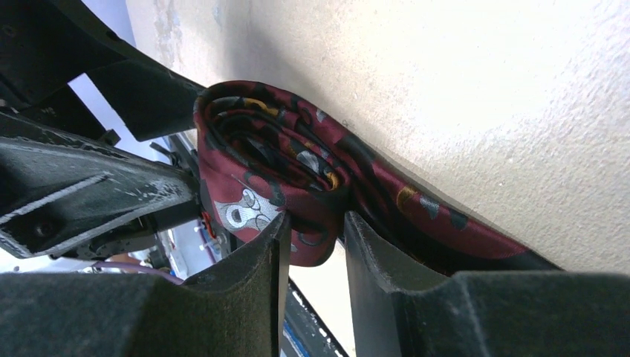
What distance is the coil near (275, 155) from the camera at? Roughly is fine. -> Depth: 16 centimetres.
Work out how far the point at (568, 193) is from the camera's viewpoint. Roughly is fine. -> The camera is 9 centimetres from the point at (568, 193).
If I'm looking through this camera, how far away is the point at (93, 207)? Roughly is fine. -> 15 centimetres or so.
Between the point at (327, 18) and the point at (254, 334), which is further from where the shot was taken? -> The farther one is the point at (327, 18).
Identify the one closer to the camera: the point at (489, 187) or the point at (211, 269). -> The point at (211, 269) is the nearer one.
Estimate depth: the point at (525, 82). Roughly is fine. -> Estimated at 9 centimetres.
